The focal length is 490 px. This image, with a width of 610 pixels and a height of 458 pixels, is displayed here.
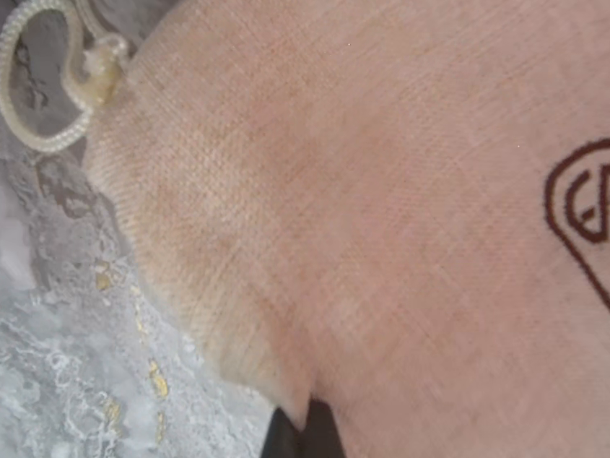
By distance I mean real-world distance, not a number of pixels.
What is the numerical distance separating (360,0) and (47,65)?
94 millimetres

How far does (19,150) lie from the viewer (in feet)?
0.47

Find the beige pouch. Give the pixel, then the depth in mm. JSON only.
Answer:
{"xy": [502, 68], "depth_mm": 110}

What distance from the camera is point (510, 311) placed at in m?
0.12

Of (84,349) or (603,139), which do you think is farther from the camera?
(84,349)

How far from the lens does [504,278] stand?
122 millimetres

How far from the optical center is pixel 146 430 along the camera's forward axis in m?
0.16

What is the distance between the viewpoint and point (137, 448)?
0.17 m

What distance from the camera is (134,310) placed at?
153mm

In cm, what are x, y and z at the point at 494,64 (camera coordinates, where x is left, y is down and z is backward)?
(-4.4, -3.6, -11.0)

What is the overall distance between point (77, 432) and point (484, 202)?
0.14 m

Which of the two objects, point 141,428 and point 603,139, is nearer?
point 603,139

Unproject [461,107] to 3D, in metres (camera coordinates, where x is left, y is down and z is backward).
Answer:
(-0.037, -0.027, -0.112)

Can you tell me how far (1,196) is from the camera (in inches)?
5.88

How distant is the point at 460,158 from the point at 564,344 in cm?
5.1

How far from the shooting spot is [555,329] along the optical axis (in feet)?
0.41
